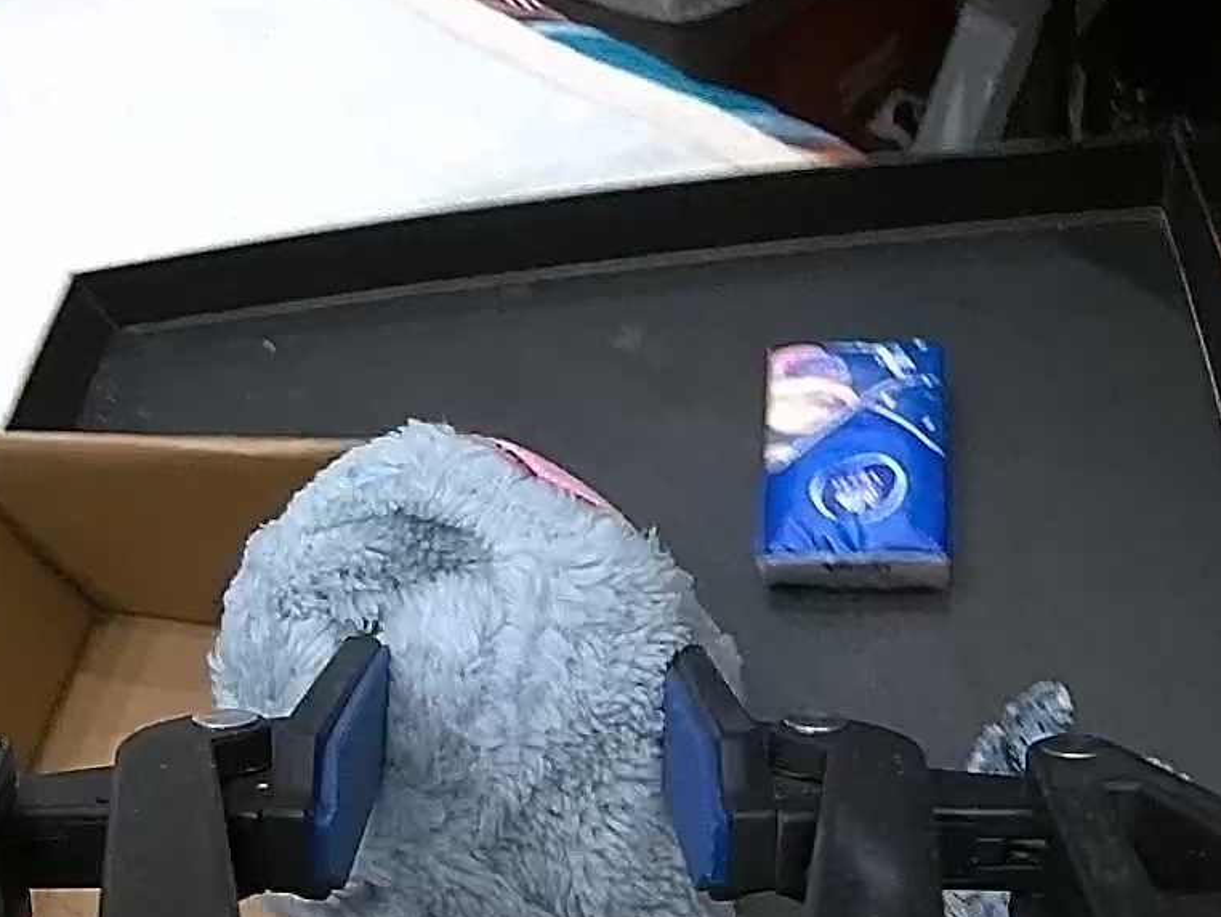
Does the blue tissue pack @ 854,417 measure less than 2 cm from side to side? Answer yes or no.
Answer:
no
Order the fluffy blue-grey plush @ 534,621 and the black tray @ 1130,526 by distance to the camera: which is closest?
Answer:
the fluffy blue-grey plush
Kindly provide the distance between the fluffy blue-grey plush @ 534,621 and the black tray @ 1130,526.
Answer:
approximately 23.5 cm
